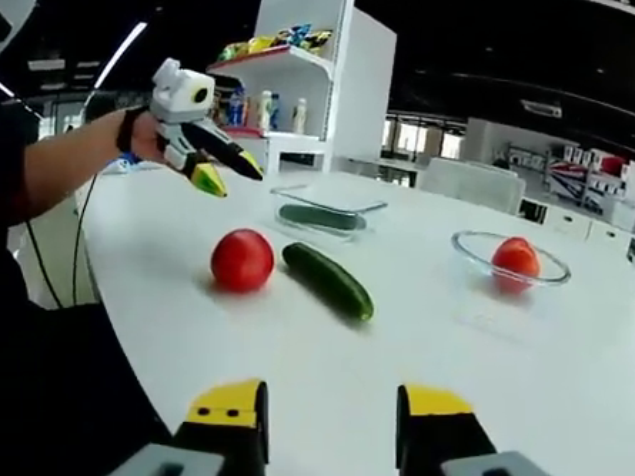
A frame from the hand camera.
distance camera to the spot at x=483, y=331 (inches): 11.1
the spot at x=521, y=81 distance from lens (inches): 141.5
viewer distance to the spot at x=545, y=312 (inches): 12.6
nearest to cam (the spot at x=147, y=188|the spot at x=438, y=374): spot at x=438, y=374
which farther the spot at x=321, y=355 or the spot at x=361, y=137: spot at x=361, y=137
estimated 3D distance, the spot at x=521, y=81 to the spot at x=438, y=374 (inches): 212.0
